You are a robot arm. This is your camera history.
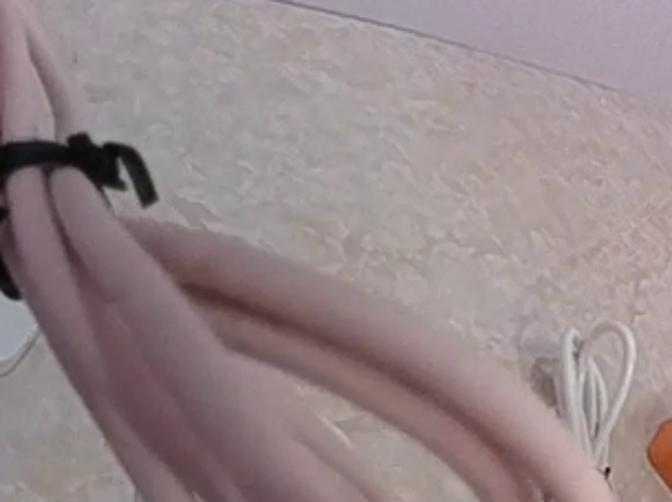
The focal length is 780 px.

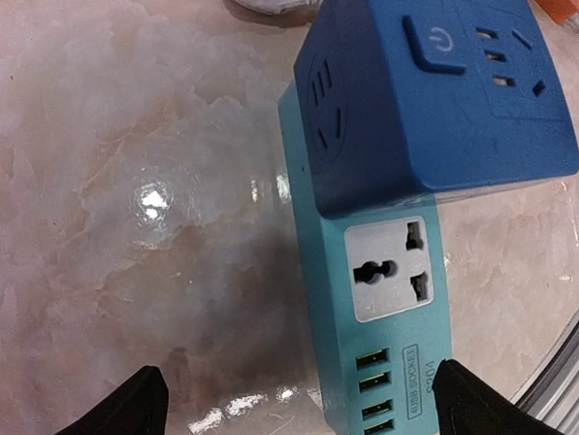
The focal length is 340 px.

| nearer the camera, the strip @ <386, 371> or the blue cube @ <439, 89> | The blue cube |
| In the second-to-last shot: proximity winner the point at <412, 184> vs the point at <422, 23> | The point at <412, 184> |
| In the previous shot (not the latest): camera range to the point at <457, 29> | 64.2 centimetres |
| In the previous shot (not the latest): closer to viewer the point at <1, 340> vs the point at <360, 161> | The point at <1, 340> |
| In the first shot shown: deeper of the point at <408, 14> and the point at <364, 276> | The point at <408, 14> |
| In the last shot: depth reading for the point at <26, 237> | 11.4 centimetres |
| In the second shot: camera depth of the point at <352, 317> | 11.3 centimetres |
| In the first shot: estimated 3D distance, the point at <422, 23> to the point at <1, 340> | 44.8 centimetres |
